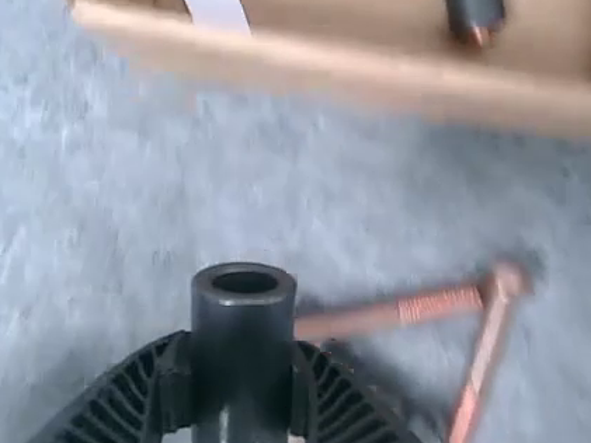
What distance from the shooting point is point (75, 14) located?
16.5 centimetres

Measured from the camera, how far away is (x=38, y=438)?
0.09 metres

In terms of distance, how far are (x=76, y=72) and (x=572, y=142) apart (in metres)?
0.18

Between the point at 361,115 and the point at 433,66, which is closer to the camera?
the point at 433,66

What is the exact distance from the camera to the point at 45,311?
0.24 metres

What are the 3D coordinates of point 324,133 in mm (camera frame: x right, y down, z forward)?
(11, -31, 229)

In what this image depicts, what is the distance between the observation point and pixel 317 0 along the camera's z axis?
225 mm

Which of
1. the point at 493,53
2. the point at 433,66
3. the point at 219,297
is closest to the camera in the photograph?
the point at 219,297

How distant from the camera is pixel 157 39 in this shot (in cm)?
16.8

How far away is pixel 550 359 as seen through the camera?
0.754ft

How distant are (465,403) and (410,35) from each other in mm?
131

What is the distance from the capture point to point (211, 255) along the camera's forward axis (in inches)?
9.18

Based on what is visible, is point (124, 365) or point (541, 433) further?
point (541, 433)

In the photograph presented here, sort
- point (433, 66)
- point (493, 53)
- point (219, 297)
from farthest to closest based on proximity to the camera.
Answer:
point (493, 53), point (433, 66), point (219, 297)

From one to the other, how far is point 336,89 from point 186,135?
63mm

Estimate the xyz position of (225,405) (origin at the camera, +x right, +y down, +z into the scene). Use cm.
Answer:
(-1.3, 3.3, 11.3)

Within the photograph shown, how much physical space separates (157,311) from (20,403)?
6.6 cm

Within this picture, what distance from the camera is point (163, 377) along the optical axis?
11.1 cm

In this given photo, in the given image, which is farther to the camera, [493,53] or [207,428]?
[493,53]

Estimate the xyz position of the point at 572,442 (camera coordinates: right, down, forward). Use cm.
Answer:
(10.1, 8.1, 23.1)

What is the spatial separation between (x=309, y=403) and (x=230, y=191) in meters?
0.13

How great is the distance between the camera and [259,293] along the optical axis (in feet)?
0.36
